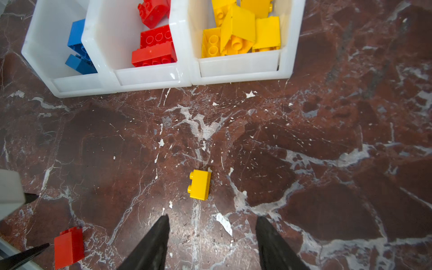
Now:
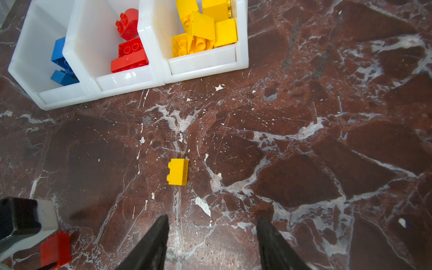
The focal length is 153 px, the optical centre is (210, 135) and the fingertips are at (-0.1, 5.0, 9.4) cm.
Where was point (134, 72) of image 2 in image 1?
[159, 69]
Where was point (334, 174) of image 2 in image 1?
[377, 211]
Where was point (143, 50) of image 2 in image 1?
[171, 45]
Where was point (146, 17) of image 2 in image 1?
[180, 8]
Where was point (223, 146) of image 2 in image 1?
[250, 162]
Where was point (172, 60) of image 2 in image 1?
[204, 60]
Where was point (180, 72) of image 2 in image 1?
[211, 75]
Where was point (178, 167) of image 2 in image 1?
[202, 181]
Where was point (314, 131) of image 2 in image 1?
[358, 160]
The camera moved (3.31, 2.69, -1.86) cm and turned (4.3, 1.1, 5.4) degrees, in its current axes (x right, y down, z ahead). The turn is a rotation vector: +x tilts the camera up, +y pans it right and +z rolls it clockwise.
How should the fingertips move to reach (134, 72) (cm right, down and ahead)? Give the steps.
In image 1: (159, 69)
Lens distortion: small
Corrected for the turn = (159, 69) rotated by (-4.3, -1.1, -5.4) degrees = (152, 87)
Shift in x = 152 - 134 = 18 px
Pixels from centre = 152 - 210 = -58 px
Depth = (focal length * move right - pixels from centre * move ahead) / shift = (153 * 3.31 - (-58) * (-1.86)) / 18 = (506.43 - 107.88) / 18 = 398.55 / 18 = 22.1 cm
Right of the camera: about -11.0 cm
Down from the camera: about -8.6 cm
From the fingertips = (right, down, depth) - fingertips = (-11.0, -8.6, 22.1) - (-0.1, 5.0, 9.4) = (-10.9, -13.6, 12.7) cm
Between the fingers? no
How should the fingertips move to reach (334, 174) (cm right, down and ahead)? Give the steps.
In image 1: (377, 211)
Lens distortion: small
Corrected for the turn = (377, 211) rotated by (-4.3, -1.1, -5.4) degrees = (384, 208)
Shift in x = 384 - 334 = 50 px
Pixels from centre = 384 - 210 = 174 px
Depth = (focal length * move right - pixels from centre * move ahead) / shift = (153 * 3.31 - 174 * (-1.86)) / 50 = (506.43 - (-323.64)) / 50 = 830.07 / 50 = 16.6 cm
Right of the camera: about 13.6 cm
Down from the camera: about 4.0 cm
From the fingertips = (right, down, depth) - fingertips = (13.6, 4.0, 16.6) - (-0.1, 5.0, 9.4) = (13.7, -1.0, 7.2) cm
Between the fingers? no
